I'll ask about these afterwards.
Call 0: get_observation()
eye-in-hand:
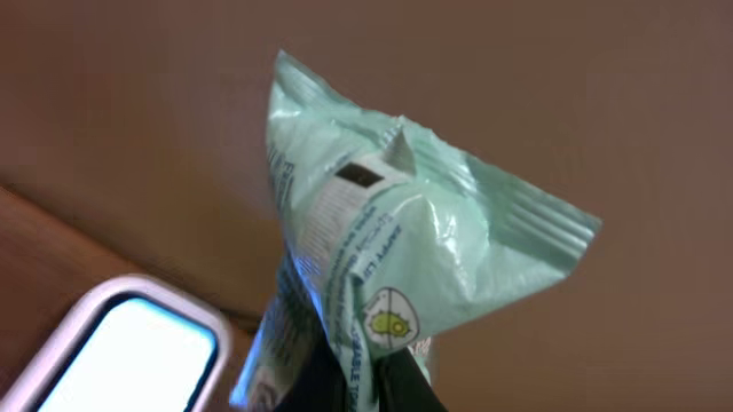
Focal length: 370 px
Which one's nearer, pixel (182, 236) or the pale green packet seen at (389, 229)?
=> pale green packet seen at (389, 229)
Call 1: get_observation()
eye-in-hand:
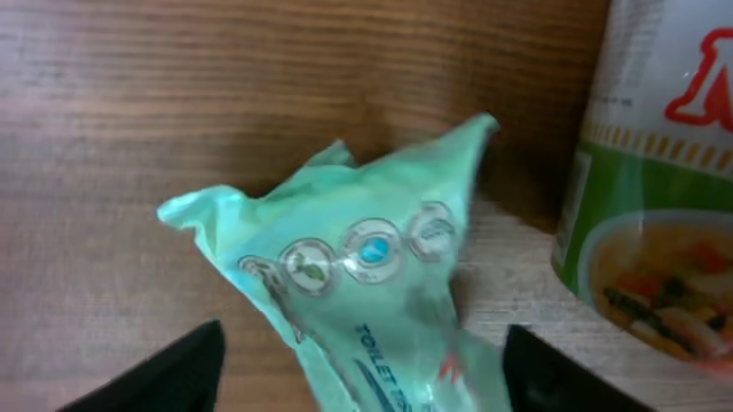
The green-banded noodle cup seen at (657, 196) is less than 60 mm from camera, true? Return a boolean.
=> False
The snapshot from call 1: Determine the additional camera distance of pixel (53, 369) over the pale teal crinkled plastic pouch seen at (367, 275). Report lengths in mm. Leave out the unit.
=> 28
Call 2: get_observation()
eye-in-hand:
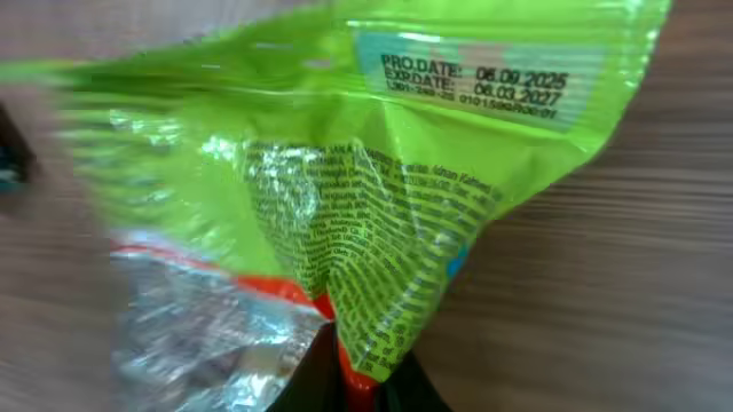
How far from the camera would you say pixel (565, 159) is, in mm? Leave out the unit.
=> 86
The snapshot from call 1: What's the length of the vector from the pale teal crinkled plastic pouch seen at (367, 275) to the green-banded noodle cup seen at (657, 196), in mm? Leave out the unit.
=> 68
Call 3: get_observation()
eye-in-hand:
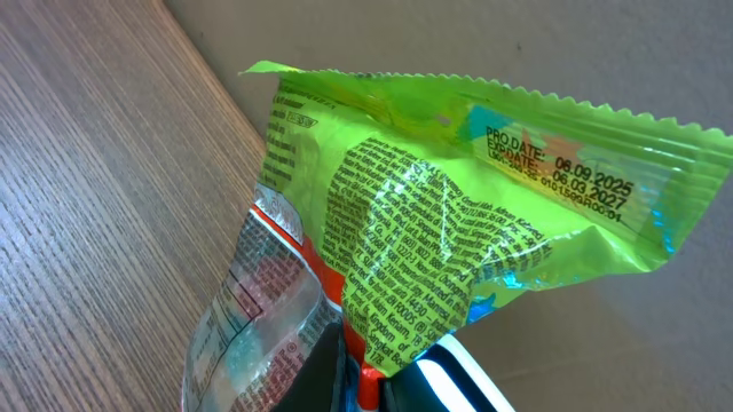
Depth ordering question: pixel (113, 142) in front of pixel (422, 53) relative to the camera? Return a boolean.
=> False
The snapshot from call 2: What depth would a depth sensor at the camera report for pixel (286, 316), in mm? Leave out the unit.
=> 120
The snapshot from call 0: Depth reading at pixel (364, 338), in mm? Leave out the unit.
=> 70
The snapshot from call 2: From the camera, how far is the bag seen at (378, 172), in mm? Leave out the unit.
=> 90
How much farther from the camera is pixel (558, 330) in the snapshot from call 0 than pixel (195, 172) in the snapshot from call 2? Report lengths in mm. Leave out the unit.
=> 190
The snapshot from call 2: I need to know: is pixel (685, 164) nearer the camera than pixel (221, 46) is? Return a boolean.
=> True
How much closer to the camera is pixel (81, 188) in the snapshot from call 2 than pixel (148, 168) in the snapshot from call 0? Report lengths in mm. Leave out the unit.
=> 86
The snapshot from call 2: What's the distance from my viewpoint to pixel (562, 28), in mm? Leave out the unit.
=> 77
